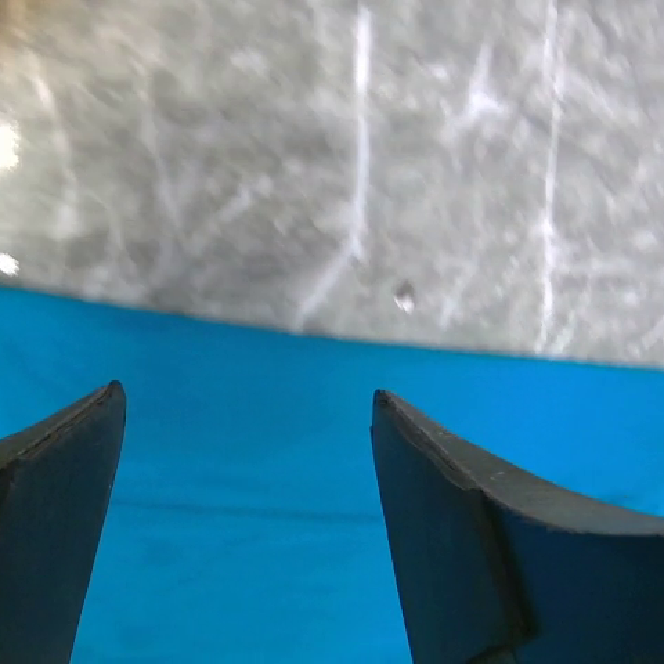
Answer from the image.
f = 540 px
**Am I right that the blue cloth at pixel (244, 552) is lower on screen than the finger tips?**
Yes.

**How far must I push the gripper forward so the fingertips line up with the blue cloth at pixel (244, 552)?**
About 0.8 centimetres, forward only.

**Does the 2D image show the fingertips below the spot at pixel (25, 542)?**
No.

